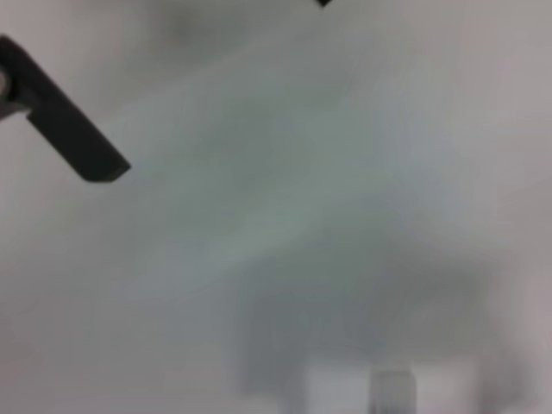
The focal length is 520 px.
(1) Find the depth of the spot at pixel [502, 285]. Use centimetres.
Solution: 20.3
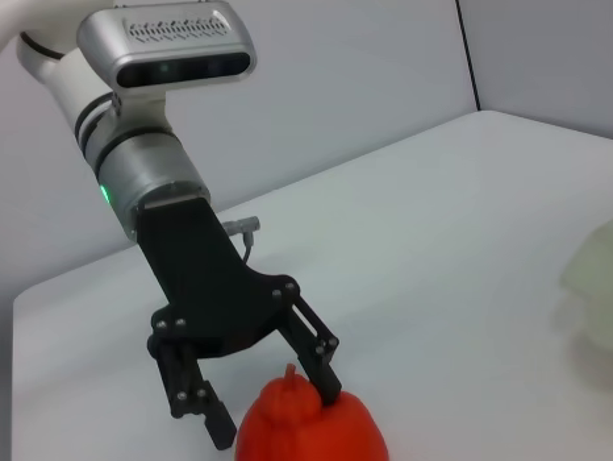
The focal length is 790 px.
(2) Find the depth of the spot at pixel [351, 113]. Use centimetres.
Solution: 95.0
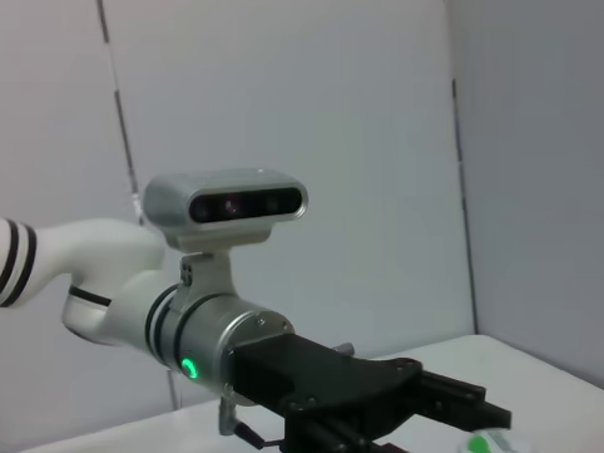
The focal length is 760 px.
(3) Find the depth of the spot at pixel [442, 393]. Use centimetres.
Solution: 39.0
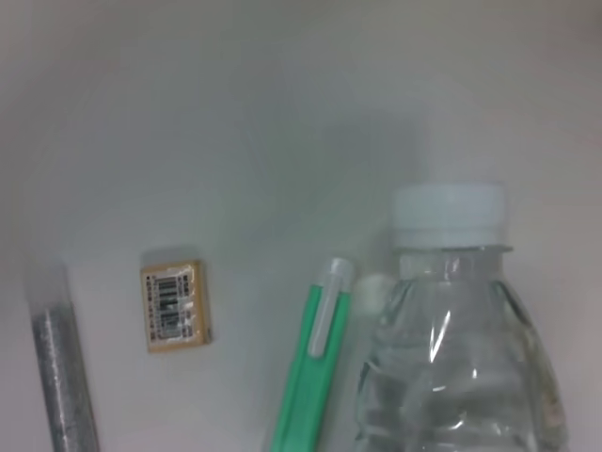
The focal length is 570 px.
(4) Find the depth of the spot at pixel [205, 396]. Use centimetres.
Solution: 22.0
